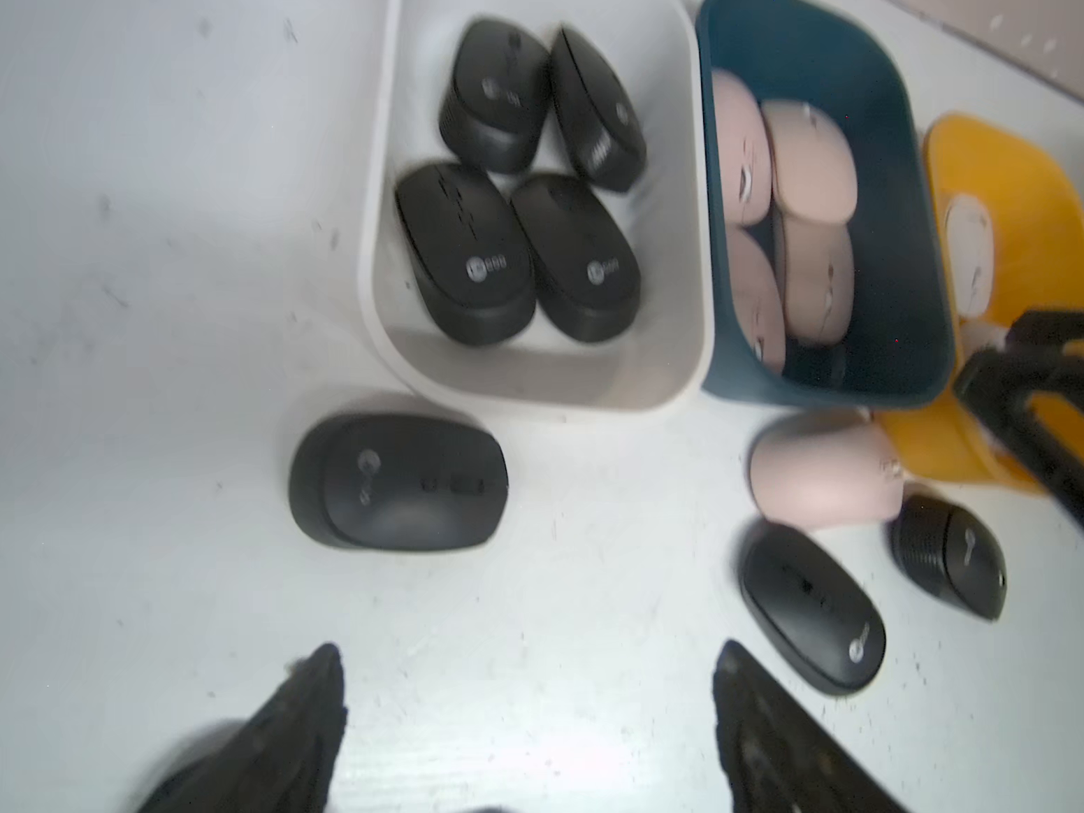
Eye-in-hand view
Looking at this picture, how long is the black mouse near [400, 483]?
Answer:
Looks like 9.7cm.
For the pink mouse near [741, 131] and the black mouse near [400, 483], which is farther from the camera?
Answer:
Looks like the pink mouse.
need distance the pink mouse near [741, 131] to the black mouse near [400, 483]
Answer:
28.5cm or so.
